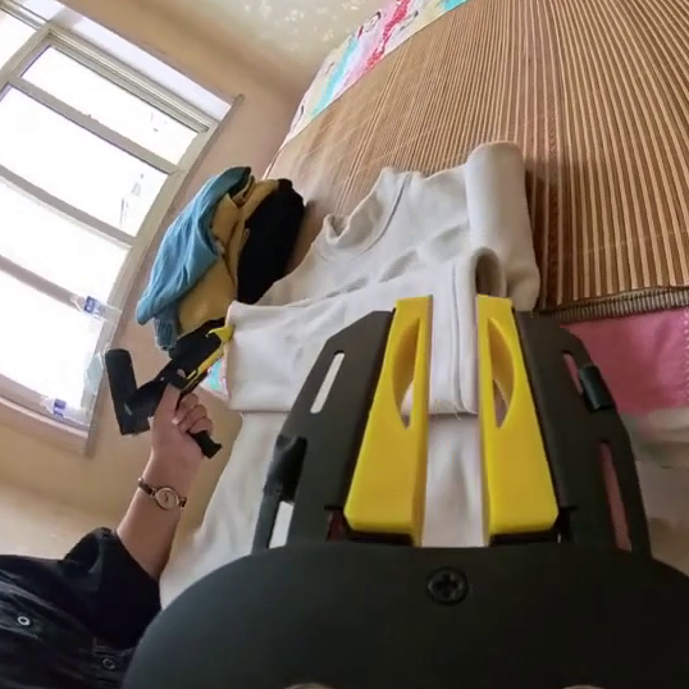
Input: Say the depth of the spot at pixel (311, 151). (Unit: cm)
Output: Depth: 94.6cm.
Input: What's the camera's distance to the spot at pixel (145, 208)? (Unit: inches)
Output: I'd say 68.1in.
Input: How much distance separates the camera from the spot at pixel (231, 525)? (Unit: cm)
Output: Looks like 39.3cm.
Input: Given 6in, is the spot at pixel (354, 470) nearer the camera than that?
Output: yes
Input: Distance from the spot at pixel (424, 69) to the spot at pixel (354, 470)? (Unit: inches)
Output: I get 30.0in.
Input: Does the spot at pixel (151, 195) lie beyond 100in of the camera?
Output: no
